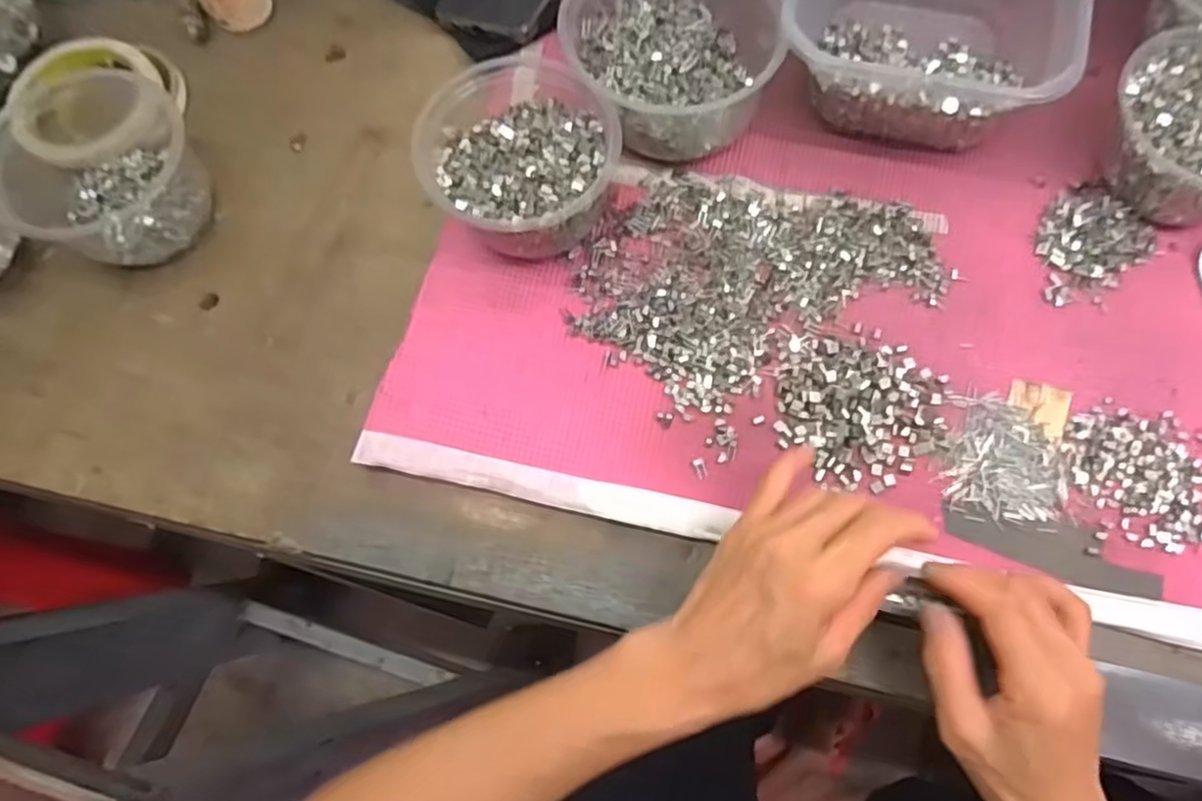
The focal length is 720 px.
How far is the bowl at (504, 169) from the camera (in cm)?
43.3
